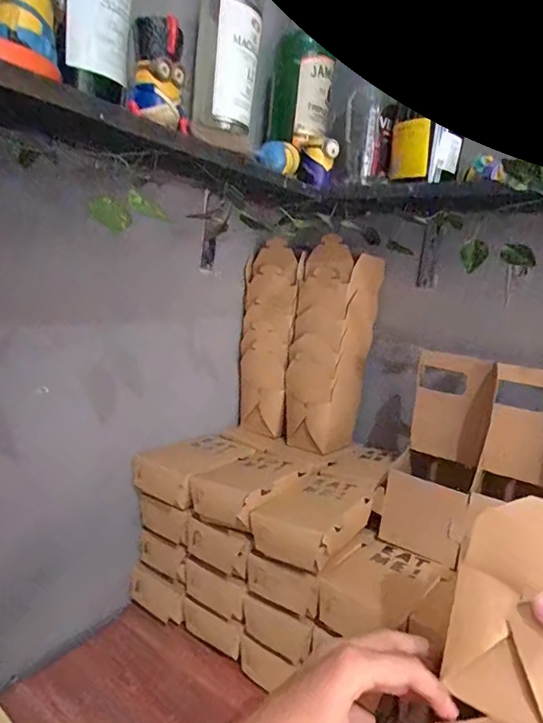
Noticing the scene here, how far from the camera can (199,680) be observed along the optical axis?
0.578 m

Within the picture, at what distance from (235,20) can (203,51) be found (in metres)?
0.057

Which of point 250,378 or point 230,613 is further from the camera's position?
point 250,378

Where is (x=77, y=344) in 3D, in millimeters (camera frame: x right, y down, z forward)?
(-216, -19, 544)

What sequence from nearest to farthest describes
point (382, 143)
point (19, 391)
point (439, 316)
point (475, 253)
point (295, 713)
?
point (295, 713) → point (19, 391) → point (475, 253) → point (382, 143) → point (439, 316)

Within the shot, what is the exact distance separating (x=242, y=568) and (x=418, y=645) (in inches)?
9.60

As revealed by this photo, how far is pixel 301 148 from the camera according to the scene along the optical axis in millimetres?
641

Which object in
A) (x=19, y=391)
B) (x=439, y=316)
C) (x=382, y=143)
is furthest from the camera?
(x=439, y=316)

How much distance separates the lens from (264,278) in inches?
28.48

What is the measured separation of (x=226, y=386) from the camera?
2.499 feet

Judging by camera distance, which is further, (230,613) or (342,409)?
(342,409)

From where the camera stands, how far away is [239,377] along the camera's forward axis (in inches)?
30.34

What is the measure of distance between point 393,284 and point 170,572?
497 mm

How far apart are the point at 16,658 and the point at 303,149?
69.9cm

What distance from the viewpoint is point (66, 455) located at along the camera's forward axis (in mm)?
570

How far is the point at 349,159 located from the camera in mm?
645

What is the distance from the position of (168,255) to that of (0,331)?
9.16 inches

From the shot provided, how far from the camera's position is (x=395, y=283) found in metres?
0.709

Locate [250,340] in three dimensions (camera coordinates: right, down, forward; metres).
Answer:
(-0.033, -0.032, 0.746)

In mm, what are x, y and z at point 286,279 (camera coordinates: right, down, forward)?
(22, -120, 713)

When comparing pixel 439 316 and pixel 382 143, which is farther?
pixel 439 316

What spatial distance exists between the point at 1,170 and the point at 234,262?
385mm

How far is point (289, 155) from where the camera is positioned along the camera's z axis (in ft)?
1.968
